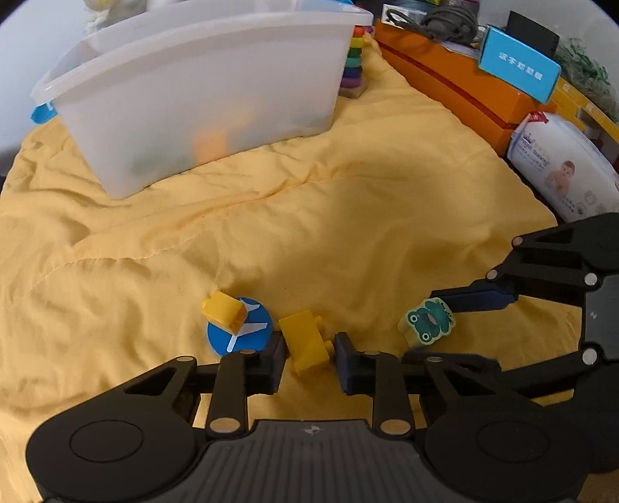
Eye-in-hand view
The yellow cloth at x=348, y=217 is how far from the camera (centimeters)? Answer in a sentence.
From the viewpoint of this photo, the yellow cloth at x=348, y=217 is 20.5 cm away.
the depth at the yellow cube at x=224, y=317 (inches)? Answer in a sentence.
The yellow cube at x=224, y=317 lies at roughly 5.7 in from the camera.
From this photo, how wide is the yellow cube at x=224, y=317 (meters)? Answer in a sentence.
To grasp the yellow cube at x=224, y=317, the gripper must open about 0.024 m.
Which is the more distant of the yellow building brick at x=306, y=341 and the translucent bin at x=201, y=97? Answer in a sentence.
When the yellow building brick at x=306, y=341 and the translucent bin at x=201, y=97 are compared by camera distance, the farther is the translucent bin.
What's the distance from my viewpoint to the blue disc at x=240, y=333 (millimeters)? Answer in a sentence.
The blue disc at x=240, y=333 lies at roughly 155 mm from the camera.
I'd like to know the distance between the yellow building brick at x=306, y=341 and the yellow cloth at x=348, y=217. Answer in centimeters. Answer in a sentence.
Taking depth into account, the yellow building brick at x=306, y=341 and the yellow cloth at x=348, y=217 are 10.1 cm apart.
